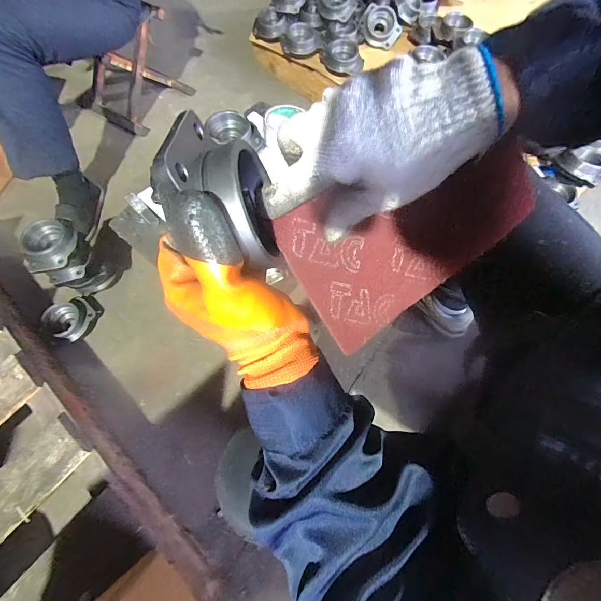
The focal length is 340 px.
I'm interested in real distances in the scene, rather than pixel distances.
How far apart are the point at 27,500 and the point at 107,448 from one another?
12.5 cm

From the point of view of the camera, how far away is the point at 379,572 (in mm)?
201

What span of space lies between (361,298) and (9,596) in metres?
0.67

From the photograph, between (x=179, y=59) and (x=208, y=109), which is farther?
(x=179, y=59)

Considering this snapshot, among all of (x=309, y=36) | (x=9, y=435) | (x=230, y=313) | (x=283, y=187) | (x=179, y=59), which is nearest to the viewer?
(x=230, y=313)

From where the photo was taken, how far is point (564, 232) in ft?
1.23

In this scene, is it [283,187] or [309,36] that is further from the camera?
[309,36]

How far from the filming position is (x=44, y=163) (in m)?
0.78

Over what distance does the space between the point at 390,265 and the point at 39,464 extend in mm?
653

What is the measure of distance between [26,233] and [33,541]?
22.41 inches

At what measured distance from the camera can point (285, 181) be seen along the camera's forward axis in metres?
0.23

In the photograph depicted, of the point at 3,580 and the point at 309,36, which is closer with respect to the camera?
the point at 3,580

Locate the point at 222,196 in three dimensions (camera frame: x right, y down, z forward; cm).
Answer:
(-4.5, -6.0, 19.8)

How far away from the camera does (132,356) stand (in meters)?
0.81

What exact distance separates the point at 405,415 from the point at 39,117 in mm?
1011

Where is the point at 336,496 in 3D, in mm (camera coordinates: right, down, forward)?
(22, 118, 208)

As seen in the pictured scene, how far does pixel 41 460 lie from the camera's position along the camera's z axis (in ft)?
1.87

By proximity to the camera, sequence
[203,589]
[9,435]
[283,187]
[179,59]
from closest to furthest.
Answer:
[283,187] → [203,589] → [9,435] → [179,59]

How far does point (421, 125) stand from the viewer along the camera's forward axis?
0.19m

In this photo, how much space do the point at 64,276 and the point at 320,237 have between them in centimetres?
70.0

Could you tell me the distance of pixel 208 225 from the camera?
17.3 cm

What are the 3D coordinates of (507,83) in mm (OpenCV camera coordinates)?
(111, -116, 184)

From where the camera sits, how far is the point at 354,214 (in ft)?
0.78
